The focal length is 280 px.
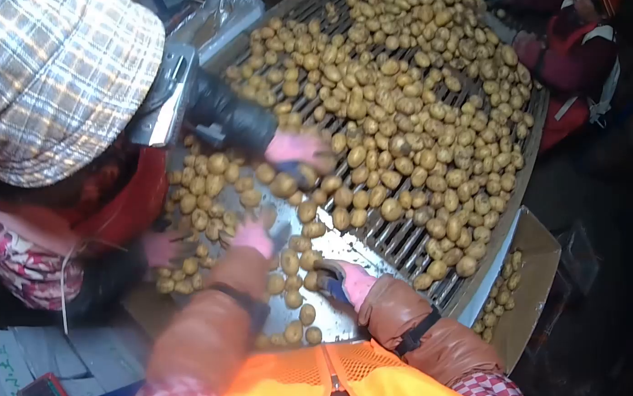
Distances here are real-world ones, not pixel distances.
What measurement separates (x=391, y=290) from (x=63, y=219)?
508 millimetres

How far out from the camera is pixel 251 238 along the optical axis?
0.570 m

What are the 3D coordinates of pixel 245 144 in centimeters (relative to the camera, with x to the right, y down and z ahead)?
(-15.0, -11.4, 57.8)

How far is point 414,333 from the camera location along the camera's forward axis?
386mm

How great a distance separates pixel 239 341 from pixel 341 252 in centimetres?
32.7

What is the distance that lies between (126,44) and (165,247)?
0.551 meters

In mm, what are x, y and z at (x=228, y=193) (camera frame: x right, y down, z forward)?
(-224, -10, 695)

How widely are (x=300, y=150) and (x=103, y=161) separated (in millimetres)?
415

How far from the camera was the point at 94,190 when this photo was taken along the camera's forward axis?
11.43 inches

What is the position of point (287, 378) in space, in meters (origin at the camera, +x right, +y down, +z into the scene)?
(-0.026, 0.221, 0.289)

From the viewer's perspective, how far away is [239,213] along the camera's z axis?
667 millimetres

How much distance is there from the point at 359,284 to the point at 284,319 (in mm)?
237

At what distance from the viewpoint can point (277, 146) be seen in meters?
0.607

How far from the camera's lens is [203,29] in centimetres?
92.6

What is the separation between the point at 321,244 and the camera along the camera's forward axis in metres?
0.658

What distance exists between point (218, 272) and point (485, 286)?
24.81 inches

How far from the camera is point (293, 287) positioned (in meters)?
0.610

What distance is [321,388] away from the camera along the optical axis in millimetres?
259
